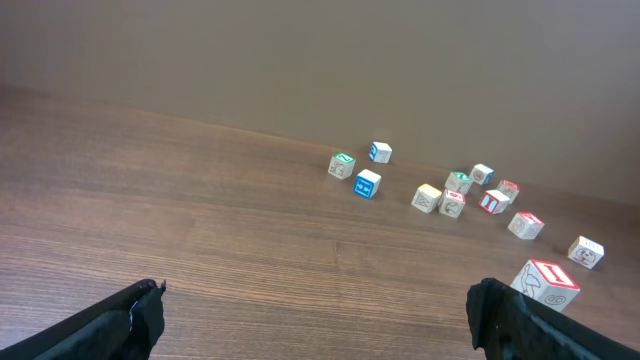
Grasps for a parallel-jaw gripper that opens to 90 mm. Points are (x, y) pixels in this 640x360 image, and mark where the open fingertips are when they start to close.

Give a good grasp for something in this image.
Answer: [[351, 181], [380, 196]]

